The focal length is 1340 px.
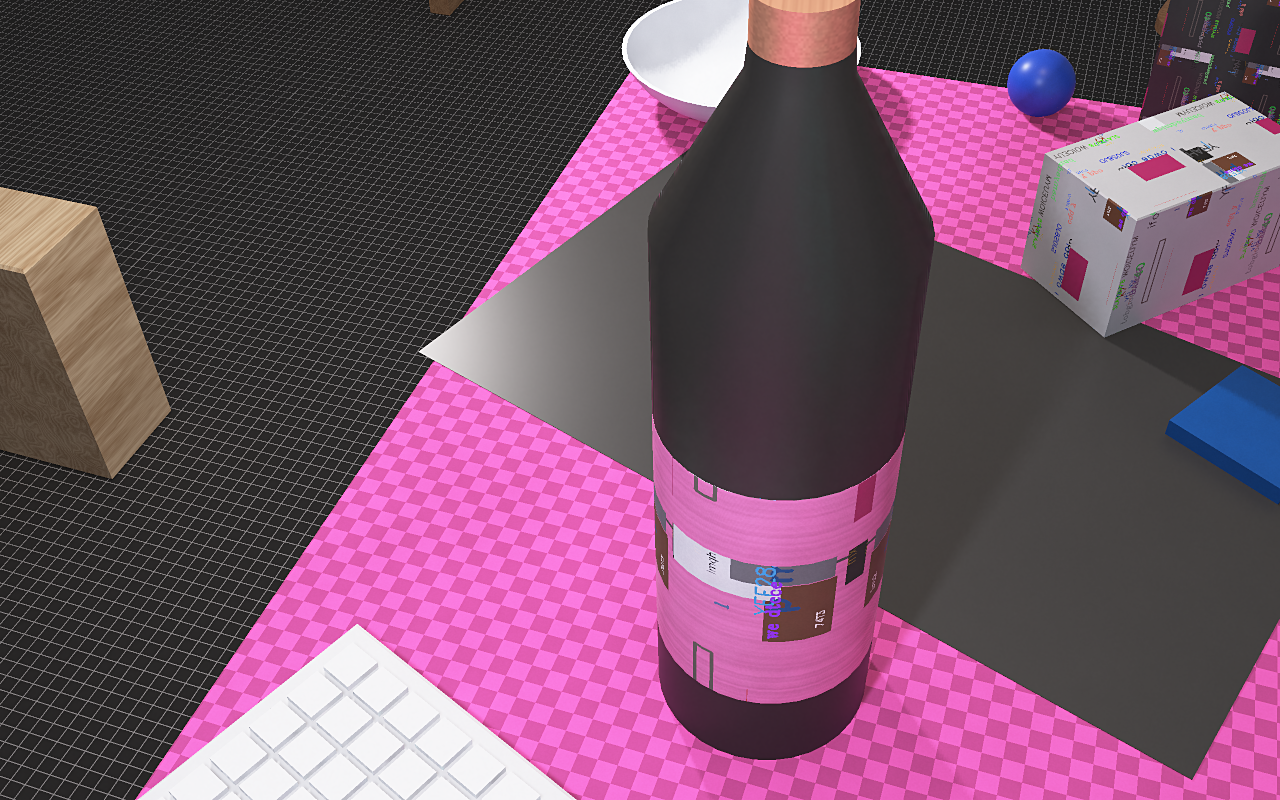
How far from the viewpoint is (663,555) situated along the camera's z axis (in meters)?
0.497

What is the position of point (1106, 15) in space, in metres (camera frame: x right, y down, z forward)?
(0.991, -0.817, 2.856)

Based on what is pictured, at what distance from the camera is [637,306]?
2.468 ft

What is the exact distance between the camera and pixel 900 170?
0.392m

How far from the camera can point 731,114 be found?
37.9 centimetres

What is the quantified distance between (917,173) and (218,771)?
0.544m

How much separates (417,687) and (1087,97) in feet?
7.830

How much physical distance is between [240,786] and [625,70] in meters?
2.369

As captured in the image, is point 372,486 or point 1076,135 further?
point 1076,135

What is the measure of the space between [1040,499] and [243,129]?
2.266 meters

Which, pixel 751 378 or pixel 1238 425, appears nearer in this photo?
pixel 751 378

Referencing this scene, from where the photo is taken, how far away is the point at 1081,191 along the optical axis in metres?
0.699

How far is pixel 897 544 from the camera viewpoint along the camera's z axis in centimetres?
62.2

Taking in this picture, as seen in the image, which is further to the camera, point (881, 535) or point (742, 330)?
point (881, 535)

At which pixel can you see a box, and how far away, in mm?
[1157, 213], 674 mm

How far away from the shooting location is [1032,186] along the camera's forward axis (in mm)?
828

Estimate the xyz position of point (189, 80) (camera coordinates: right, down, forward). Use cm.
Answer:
(-92.2, -65.4, 275.2)

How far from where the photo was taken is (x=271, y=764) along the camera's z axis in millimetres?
527
